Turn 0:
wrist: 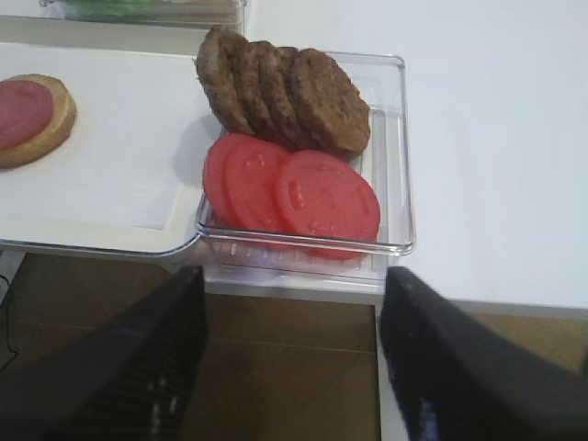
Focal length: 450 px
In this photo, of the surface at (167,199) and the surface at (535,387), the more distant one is the surface at (167,199).
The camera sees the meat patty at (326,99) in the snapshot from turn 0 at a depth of 13.6 inches.
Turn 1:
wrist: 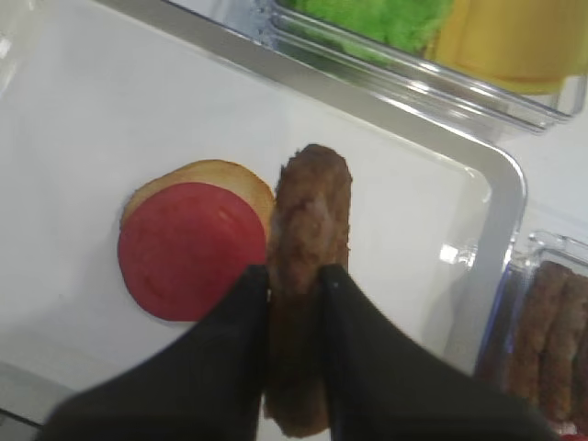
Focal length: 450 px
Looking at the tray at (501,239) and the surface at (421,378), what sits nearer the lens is the surface at (421,378).
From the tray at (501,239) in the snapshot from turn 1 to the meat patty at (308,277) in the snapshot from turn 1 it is 9.3 inches.
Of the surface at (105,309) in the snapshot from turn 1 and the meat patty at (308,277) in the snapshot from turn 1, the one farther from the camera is the surface at (105,309) in the snapshot from turn 1.
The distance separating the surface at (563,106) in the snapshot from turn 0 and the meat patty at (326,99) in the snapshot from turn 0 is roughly 9.4 inches.
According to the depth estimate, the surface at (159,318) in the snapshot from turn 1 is 10.8 inches from the camera.
